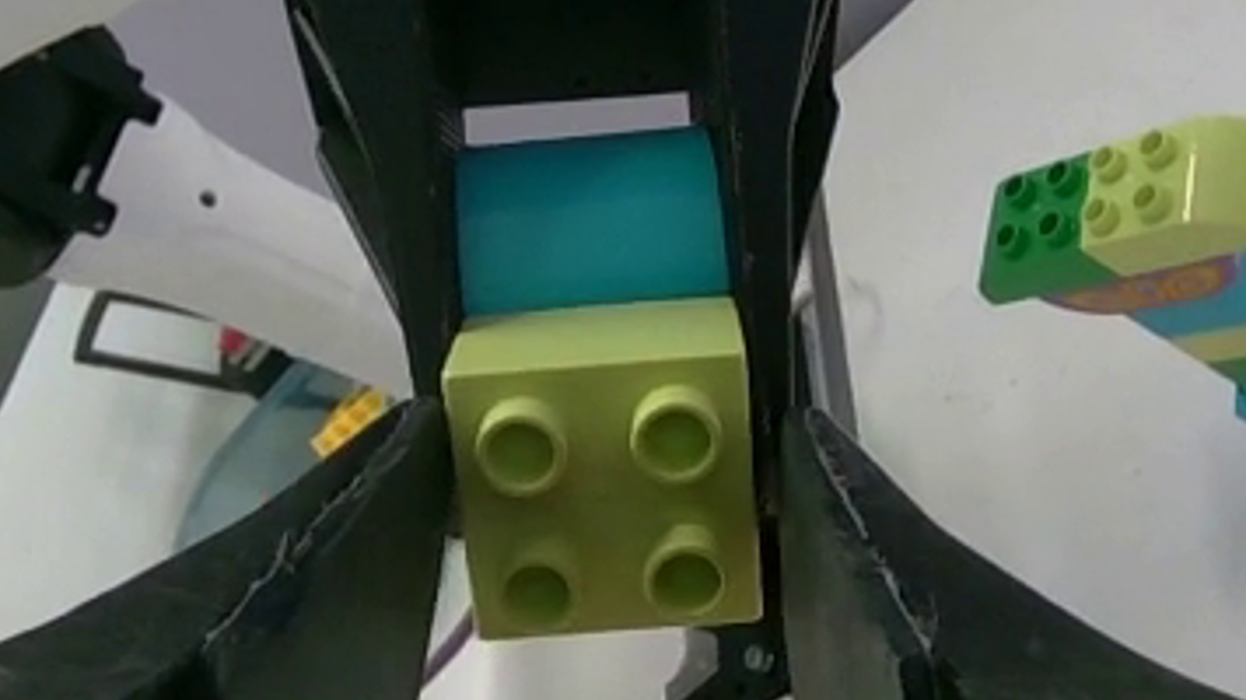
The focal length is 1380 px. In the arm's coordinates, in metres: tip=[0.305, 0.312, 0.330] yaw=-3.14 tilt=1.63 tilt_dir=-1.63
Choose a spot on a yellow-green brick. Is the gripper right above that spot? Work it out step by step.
Yellow-green brick: pixel (600, 421)
Spot straight below the gripper: (612, 429)
Gap right in the picture ≈ 0.003 m
Gap up in the picture ≈ -0.003 m
Picture right, in the arm's axes = (cos(yaw), sin(yaw)) = (cos(-3.14), sin(-3.14)) = (-1.000, -0.002)
Picture up, in the arm's axes = (-sin(yaw), cos(yaw)) = (0.002, -1.000)
Move = gap right × picture right + gap up × picture up = 0.003 × (-1.000, -0.002) + (-0.003) × (0.002, -1.000) = (-0.003, 0.003) m
Target = tip + move = (0.305, 0.312) + (-0.003, 0.003) = (0.302, 0.315) m
Length of the move = √((-0.003)² + 0.003²) = 0.004 m
Lined up (within 0.02 m)? 0.004 < 0.02, so yes
